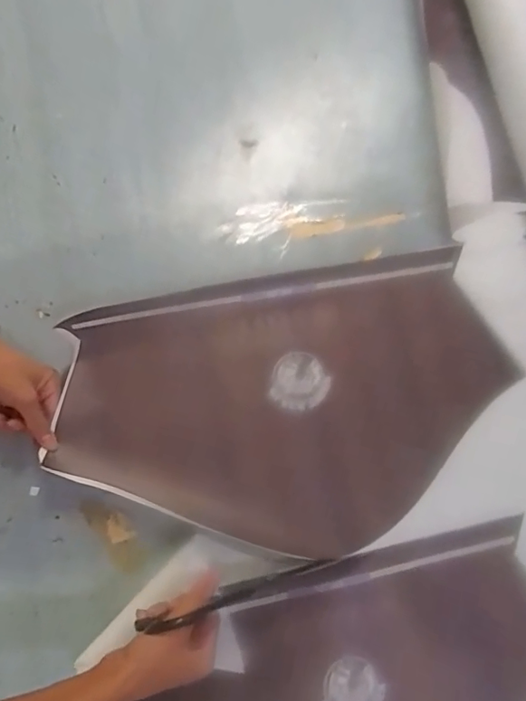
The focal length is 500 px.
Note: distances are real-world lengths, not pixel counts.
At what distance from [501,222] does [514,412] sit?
0.798 feet

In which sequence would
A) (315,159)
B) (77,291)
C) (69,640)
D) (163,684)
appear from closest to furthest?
(163,684) → (69,640) → (77,291) → (315,159)

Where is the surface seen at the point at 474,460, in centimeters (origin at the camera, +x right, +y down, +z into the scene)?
(28.1, 14.7, 64.5)

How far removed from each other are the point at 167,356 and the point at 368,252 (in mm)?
278

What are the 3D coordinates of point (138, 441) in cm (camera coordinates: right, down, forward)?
(-13.2, 10.0, 54.2)

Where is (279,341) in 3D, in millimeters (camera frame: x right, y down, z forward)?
(20, -9, 581)

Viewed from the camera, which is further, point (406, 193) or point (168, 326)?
point (406, 193)

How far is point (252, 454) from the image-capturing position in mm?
544

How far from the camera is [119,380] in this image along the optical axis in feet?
1.834

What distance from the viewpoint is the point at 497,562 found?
1.842 ft

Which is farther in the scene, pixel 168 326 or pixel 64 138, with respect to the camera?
pixel 64 138

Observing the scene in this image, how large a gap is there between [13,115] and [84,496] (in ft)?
1.643

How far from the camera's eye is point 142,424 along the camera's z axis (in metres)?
0.548

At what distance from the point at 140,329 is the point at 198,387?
91 millimetres

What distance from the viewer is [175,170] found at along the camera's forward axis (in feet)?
2.227

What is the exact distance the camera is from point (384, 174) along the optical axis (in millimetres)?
678

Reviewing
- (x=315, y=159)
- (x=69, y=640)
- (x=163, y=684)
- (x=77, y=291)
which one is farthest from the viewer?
(x=315, y=159)

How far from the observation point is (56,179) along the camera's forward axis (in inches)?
25.95

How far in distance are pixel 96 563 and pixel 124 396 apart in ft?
0.584

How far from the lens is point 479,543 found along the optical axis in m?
0.536

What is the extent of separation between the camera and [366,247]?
25.01 inches

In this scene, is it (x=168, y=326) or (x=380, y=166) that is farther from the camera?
(x=380, y=166)

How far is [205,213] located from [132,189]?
99mm
